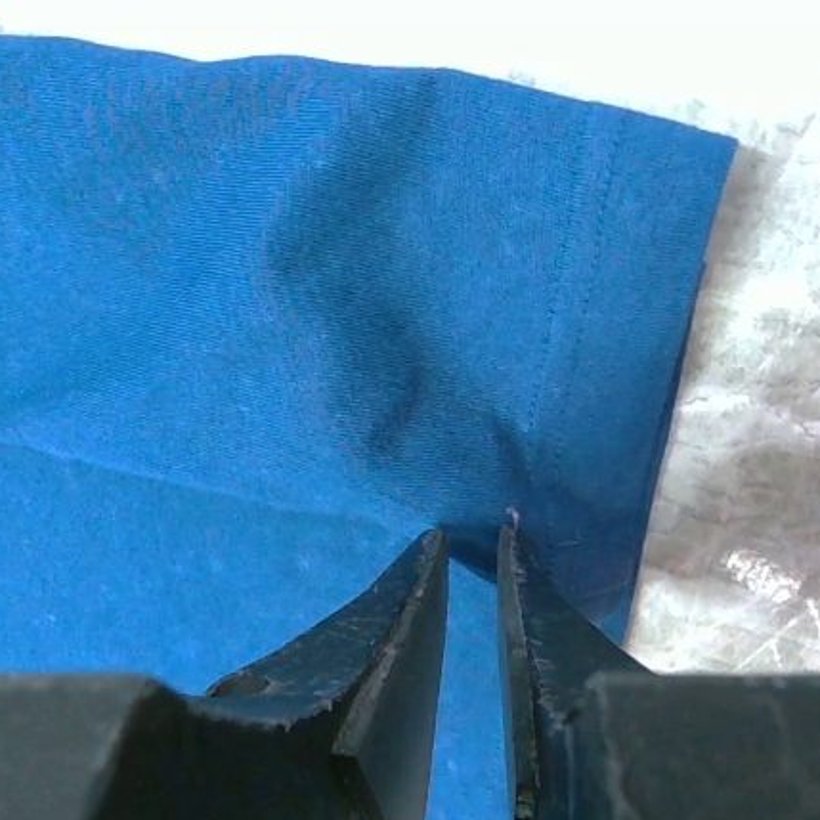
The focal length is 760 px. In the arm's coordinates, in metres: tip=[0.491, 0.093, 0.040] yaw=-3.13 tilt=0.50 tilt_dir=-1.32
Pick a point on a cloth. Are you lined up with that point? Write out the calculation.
Cloth: pixel (228, 325)
Spot straight below the gripper: (477, 526)
Offset right in the image ≈ -0.046 m
Offset up in the image ≈ 0.043 m
Image right, in the arm's axes = (cos(yaw), sin(yaw)) = (cos(-3.13), sin(-3.13)) = (-1.000, -0.012)
Image up, in the arm's axes = (-sin(yaw), cos(yaw)) = (0.012, -1.000)
Move = offset right × image right + offset up × image up = -0.046 × (-1.000, -0.012) + 0.043 × (0.012, -1.000) = (0.047, -0.042) m
New position = tip + move = (0.491, 0.093) + (0.047, -0.042) = (0.538, 0.051) m
Length of the move = √(0.047² + (-0.042)²) = 0.063 m
Lined up (within 0.02 m)? 0.063 ≥ 0.02, so no
